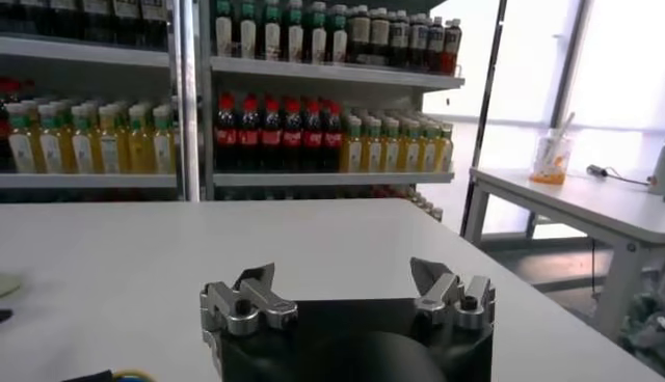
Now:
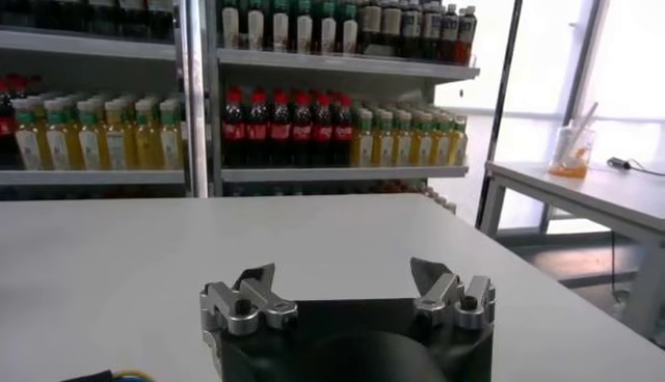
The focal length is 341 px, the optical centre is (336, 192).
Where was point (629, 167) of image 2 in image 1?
[606, 175]
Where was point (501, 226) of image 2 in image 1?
[485, 231]
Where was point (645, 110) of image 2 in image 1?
[625, 119]
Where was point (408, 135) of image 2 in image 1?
[396, 142]
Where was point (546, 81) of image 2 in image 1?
[531, 90]
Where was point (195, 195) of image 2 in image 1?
[187, 199]
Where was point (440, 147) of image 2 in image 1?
[426, 154]
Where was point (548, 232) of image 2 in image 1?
[534, 236]
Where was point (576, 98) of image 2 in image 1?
[560, 106]
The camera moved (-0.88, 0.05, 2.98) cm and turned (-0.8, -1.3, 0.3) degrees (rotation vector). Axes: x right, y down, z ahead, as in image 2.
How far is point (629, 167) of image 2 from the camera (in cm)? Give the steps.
Match in image 1: (606, 175)
Lens distortion: small
Without the rotation = (606, 175) rotated by (0.8, 1.3, -0.3) degrees = (619, 168)
Parallax in x = 619 - 629 = -10 px
Pixels from centre = 619 - 336 = 283 px
Depth = (focal length * move right - pixels from centre * move ahead) / parallax = (341 * (-0.88) - 283 * 2.98) / (-10) = (-300.08 - 843.34) / (-10) = -1143.42 / (-10) = 114.3 cm
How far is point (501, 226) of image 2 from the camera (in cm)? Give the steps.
Match in image 1: (485, 231)
Lens distortion: small
Without the rotation = (485, 231) rotated by (0.8, 1.3, -0.3) degrees = (494, 226)
Parallax in x = 494 - 501 = -7 px, too small to triangulate
Depth ~ 231.3 cm
